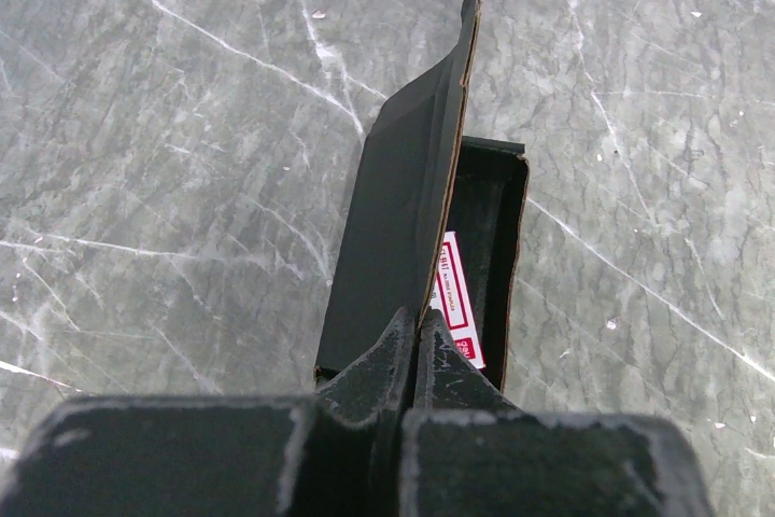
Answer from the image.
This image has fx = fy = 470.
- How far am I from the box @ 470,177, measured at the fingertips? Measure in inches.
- 5.1 inches
